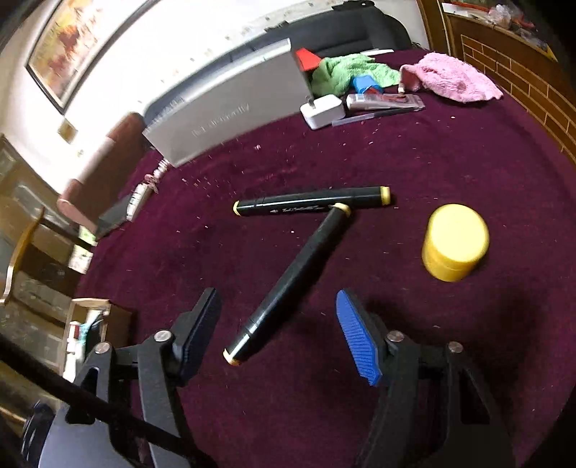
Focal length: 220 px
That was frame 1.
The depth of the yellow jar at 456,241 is 9.1 centimetres.
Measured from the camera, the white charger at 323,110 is 22.6 centimetres away.
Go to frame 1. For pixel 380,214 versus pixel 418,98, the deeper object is pixel 418,98.
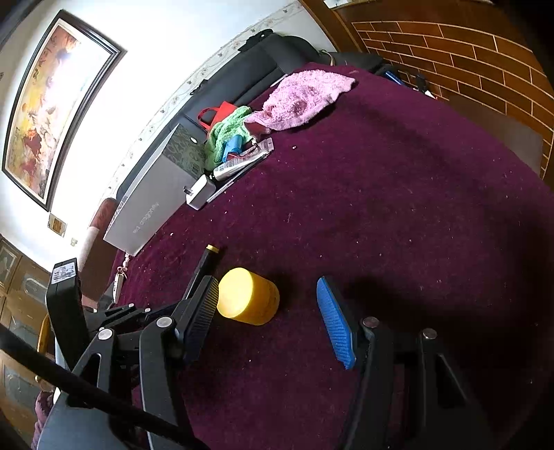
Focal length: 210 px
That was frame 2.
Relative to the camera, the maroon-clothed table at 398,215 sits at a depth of 12.4 centimetres.
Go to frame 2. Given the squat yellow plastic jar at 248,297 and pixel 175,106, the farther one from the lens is pixel 175,106.
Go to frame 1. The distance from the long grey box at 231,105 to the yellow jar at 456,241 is 30.8 centimetres.
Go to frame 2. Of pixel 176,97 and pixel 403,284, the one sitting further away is pixel 176,97.
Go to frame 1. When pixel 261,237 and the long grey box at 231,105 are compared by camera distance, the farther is the long grey box at 231,105.
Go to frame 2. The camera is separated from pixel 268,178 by 24.4 centimetres.
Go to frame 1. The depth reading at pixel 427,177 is 14.9 centimetres.
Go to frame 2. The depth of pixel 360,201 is 14.9 centimetres.
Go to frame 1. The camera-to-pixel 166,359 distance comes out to 6.1 centimetres.
